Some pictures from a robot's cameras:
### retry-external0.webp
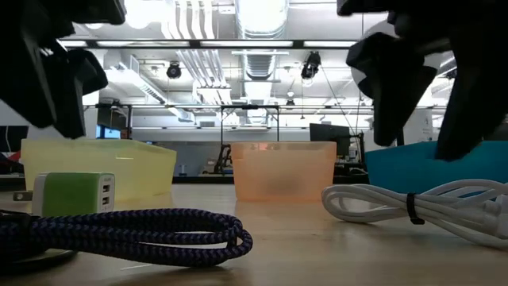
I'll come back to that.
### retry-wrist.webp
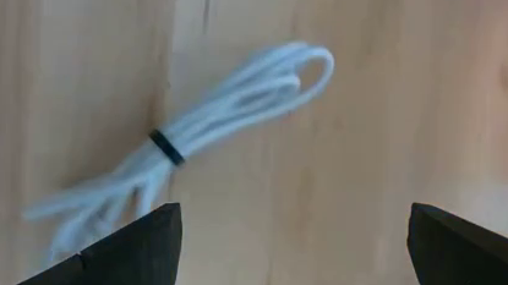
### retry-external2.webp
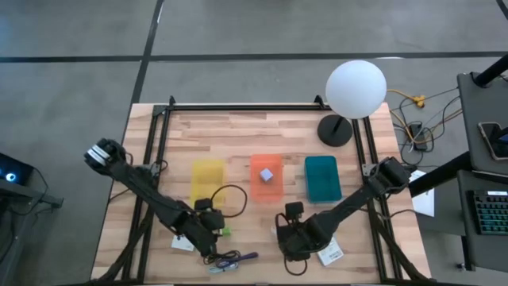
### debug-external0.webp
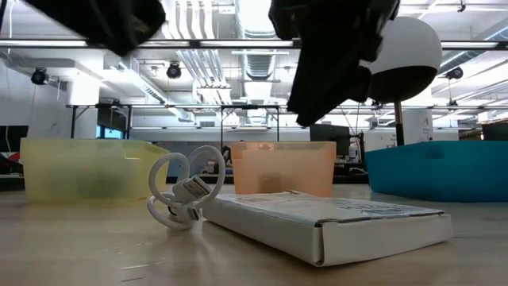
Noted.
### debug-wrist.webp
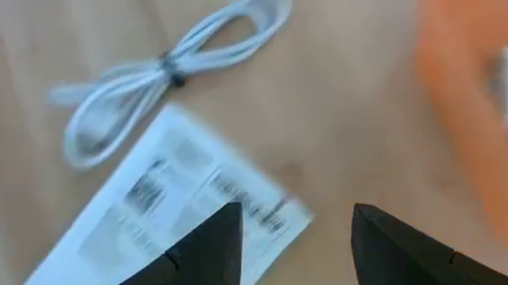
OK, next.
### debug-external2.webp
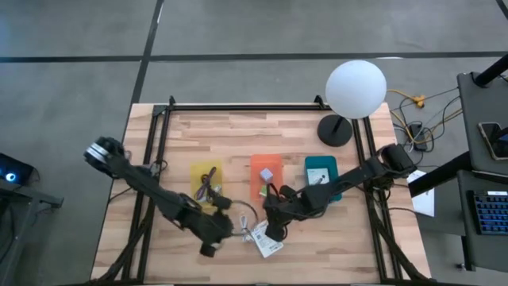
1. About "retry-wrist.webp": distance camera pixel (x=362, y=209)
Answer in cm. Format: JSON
{"value_cm": 15.9}
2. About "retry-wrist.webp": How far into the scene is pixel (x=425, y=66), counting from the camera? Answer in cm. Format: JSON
{"value_cm": 16.3}
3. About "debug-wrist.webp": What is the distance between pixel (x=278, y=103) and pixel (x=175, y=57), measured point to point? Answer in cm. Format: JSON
{"value_cm": 5.5}
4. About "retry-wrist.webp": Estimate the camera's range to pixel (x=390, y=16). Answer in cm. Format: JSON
{"value_cm": 15.9}
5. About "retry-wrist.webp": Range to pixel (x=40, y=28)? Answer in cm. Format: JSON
{"value_cm": 13.6}
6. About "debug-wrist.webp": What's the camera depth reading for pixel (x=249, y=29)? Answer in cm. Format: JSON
{"value_cm": 20.2}
